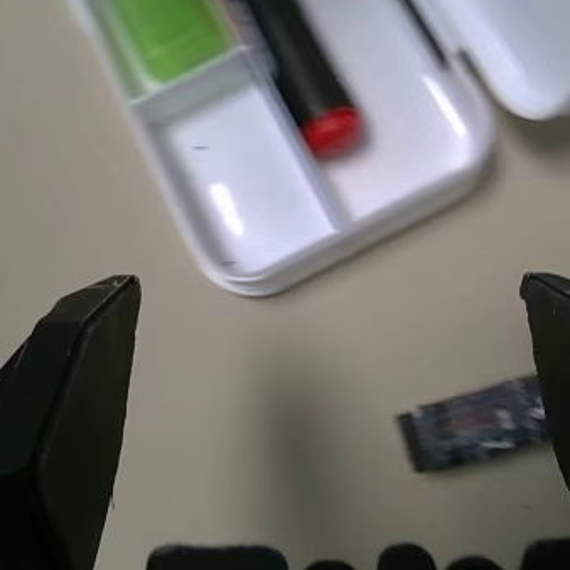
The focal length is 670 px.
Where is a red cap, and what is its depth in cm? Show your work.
Location: (333, 130)
Edge pixels: (308, 144), (357, 122)
Apparent span = √((357 - 308)² + (144 - 122)²) = 54 px
Actual span ≈ 1.4 cm
Depth = focal length × actual span / apparent span = 670 × 1.4 / 54 = 17.4 cm
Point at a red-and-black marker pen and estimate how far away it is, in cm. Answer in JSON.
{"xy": [280, 16], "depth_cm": 18.6}
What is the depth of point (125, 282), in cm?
12.4
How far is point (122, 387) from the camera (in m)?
0.117
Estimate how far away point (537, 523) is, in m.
0.168
